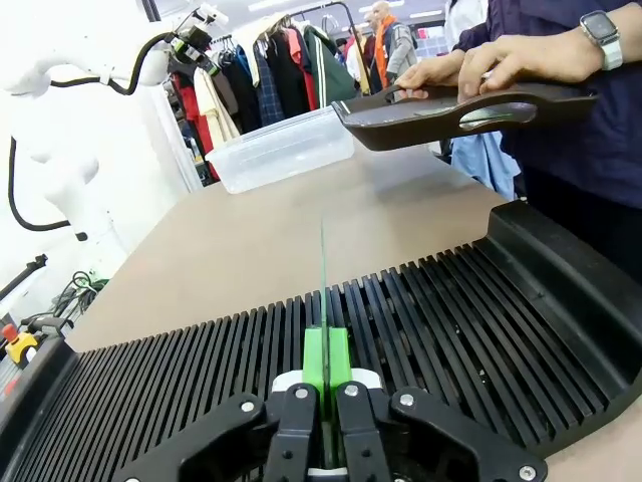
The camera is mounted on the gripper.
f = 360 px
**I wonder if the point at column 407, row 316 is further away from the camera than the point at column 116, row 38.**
No

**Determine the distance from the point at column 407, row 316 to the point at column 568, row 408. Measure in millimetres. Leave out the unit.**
119

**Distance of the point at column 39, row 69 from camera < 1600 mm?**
Yes

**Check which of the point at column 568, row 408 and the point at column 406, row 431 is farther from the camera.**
point at column 568, row 408

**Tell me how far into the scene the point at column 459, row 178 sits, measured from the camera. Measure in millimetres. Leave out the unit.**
473

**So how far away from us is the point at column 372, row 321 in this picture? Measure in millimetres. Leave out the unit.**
238

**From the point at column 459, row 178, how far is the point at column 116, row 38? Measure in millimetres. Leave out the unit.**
898

